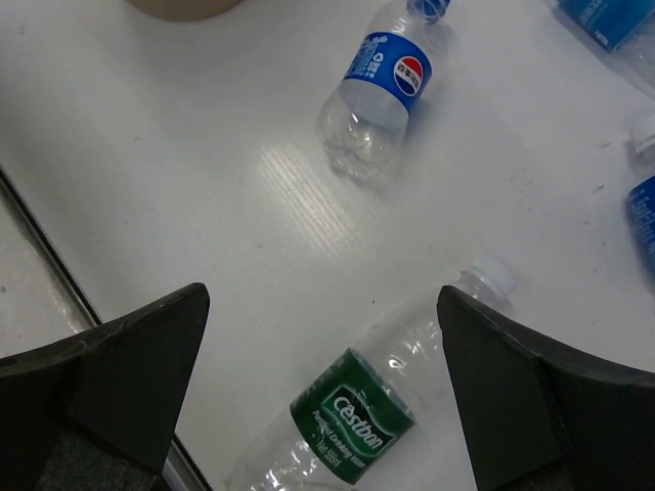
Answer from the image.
Query: how far away is the green-label bottle near (353, 414) from the camera in this shot
Reply in plain English.
Result: The scene depth at the green-label bottle near (353, 414) is 0.234 metres.
Query: Please report the distance between the lens and the point at (525, 44). Reply in plain English.
Result: The distance between the camera and the point at (525, 44) comes out to 0.331 metres.
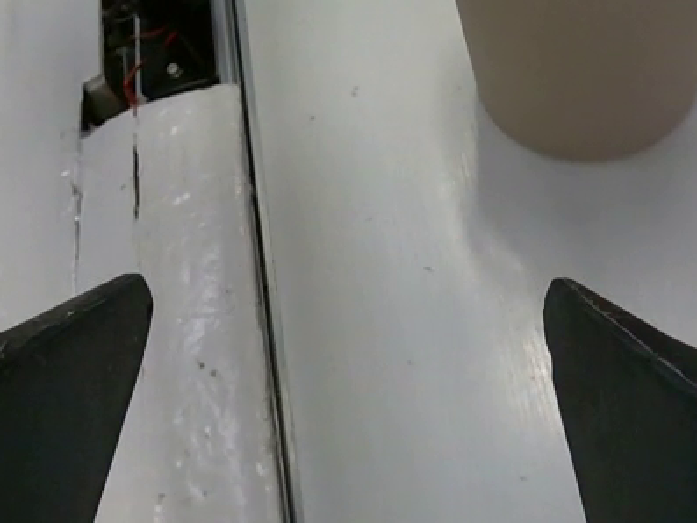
Query: how far away is the point at (155, 90) from the camera in this shot
Reply in plain English.
Result: The scene depth at the point at (155, 90) is 0.587 metres.
Query: Please report the distance between the lens and the point at (160, 250). Reply in plain English.
Result: The distance between the camera and the point at (160, 250) comes out to 0.530 metres.
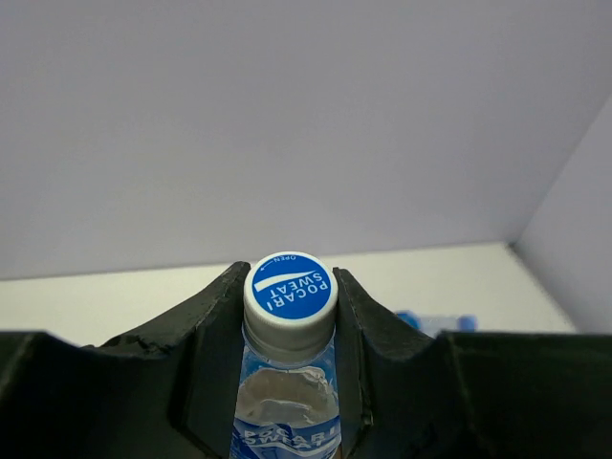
Query: how far away is the held bottle near (287, 392) from the camera in this shot
Reply in plain English.
Result: The scene depth at the held bottle near (287, 392) is 0.135 metres.
Query: Please report the distance between the lens and the point at (548, 88). Reply in plain English.
Result: The distance between the camera and the point at (548, 88) comes out to 0.652 metres.
